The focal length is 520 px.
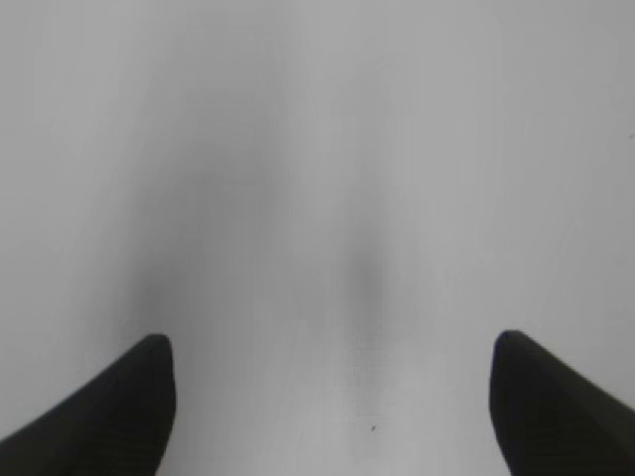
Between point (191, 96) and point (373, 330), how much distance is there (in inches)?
6.96

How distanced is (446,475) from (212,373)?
12.8cm

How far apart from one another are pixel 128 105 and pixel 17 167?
7.3 centimetres

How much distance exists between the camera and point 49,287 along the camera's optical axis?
0.951ft

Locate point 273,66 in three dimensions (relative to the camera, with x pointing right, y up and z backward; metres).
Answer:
(-0.027, 0.107, -0.320)

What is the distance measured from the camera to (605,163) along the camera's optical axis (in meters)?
0.297

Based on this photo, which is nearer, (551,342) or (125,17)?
(551,342)

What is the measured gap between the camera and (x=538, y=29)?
12.53 inches

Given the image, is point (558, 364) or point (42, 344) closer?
point (558, 364)

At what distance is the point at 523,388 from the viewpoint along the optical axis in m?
0.103

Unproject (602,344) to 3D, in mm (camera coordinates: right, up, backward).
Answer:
(149, -56, -276)

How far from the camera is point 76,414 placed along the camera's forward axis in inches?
3.41

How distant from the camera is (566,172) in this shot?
11.69 inches

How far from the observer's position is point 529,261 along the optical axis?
28.6cm

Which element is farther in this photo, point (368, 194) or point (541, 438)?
point (368, 194)

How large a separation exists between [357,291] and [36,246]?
180mm

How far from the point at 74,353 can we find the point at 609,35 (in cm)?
36.0

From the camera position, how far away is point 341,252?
0.291 meters

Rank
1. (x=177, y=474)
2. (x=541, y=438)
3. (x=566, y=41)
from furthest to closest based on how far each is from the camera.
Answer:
(x=566, y=41), (x=177, y=474), (x=541, y=438)

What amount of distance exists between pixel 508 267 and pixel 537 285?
17 mm

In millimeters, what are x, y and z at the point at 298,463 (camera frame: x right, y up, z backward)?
(-9, -113, -268)

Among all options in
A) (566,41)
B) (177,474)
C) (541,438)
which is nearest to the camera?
(541,438)

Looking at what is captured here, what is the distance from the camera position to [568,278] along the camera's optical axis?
0.929 ft
